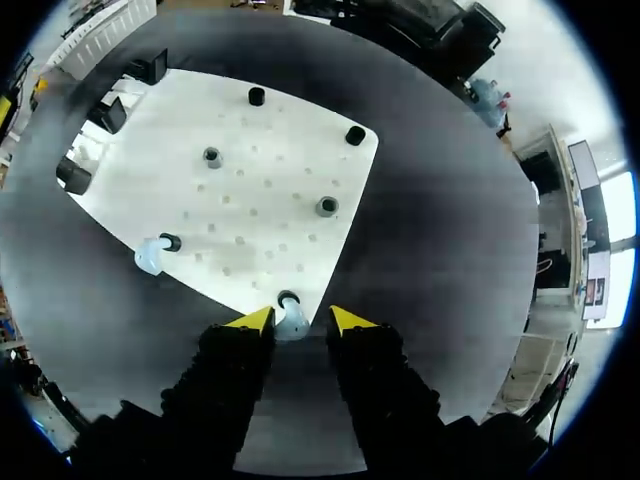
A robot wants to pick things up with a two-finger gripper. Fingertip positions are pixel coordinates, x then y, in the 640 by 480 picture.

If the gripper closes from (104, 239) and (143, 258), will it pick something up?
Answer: No

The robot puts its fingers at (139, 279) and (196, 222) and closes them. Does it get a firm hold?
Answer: Yes

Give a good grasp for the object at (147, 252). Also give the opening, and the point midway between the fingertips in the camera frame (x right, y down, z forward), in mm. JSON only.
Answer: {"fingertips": [[158, 222], [174, 287]], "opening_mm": 42, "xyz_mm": [-87, 13, 107]}

